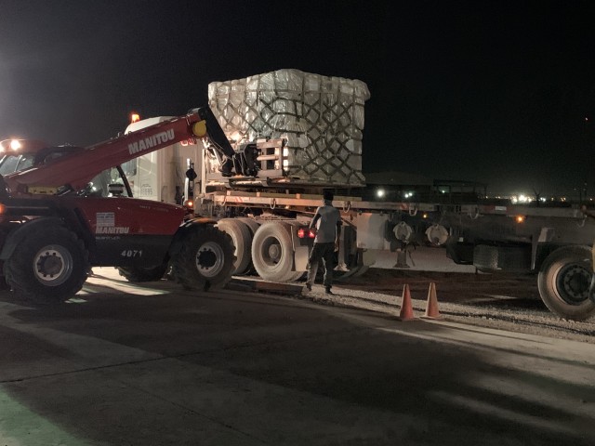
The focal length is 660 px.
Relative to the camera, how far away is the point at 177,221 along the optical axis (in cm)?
1062

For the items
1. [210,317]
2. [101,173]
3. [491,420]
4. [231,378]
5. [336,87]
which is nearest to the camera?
[491,420]

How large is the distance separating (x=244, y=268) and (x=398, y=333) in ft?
21.7

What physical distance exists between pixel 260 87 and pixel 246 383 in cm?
825

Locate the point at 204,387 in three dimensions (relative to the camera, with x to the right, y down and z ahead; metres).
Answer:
(-0.77, 1.37, 5.46)

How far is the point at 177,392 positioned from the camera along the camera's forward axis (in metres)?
5.30

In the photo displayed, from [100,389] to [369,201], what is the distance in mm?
8544

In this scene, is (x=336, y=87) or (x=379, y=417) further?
(x=336, y=87)

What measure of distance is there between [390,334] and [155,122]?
7.22 metres

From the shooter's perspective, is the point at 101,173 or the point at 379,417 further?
the point at 101,173

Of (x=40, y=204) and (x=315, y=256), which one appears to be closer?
(x=40, y=204)

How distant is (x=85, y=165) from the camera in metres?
9.81

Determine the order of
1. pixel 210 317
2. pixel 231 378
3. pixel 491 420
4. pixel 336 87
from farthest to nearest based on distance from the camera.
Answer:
pixel 336 87 → pixel 210 317 → pixel 231 378 → pixel 491 420

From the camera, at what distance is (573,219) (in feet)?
31.2

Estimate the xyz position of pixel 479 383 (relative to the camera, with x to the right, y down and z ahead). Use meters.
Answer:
(1.60, 1.41, 5.80)

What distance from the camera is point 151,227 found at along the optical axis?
10328mm

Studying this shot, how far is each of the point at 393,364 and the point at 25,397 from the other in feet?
10.9

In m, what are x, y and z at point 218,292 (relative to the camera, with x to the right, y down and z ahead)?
(-1.34, 1.17, 11.16)

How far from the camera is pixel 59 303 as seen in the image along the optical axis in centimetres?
921

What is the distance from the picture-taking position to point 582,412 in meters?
5.04

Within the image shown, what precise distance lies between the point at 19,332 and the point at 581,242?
753 cm

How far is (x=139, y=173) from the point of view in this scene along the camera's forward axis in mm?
13516

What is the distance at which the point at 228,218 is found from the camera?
1443cm
